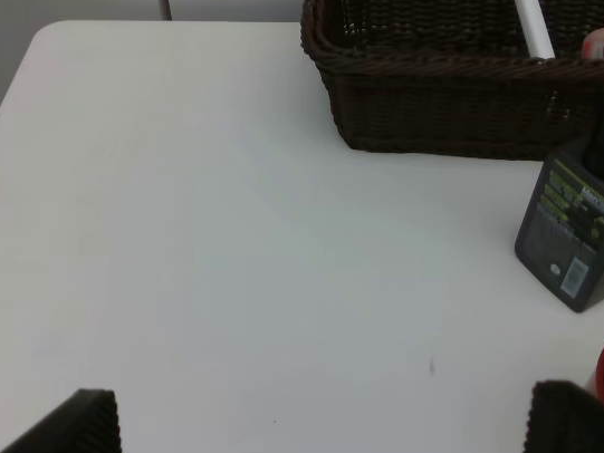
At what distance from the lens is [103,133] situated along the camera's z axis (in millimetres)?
569

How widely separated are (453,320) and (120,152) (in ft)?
0.971

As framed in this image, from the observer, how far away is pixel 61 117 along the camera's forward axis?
0.581m

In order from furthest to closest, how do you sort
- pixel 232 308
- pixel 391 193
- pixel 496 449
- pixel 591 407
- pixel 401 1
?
pixel 401 1
pixel 391 193
pixel 232 308
pixel 496 449
pixel 591 407

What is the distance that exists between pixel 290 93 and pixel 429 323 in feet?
0.863

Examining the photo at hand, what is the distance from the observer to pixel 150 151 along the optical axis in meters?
0.555

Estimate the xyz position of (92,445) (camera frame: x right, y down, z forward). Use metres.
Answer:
(-0.033, 0.034, 0.106)

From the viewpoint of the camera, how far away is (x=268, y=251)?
1.597 feet

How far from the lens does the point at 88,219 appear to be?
1.653 ft

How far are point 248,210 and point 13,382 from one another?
0.198 m

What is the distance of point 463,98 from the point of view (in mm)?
496

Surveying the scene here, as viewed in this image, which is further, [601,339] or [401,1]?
[401,1]

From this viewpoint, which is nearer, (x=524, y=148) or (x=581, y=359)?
(x=581, y=359)

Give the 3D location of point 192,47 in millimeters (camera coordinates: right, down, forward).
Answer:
(-104, -171, 654)

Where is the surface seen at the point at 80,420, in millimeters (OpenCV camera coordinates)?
(-34, 30, 104)

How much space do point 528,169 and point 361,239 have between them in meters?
0.158

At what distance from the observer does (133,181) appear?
0.532 metres

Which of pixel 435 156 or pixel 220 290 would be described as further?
pixel 435 156

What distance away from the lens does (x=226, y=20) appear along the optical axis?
702 millimetres

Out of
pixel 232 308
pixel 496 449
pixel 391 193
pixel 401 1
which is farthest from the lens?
pixel 401 1

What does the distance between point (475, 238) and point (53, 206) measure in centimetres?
31.5

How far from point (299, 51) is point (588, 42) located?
0.254 metres

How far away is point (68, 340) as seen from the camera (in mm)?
434
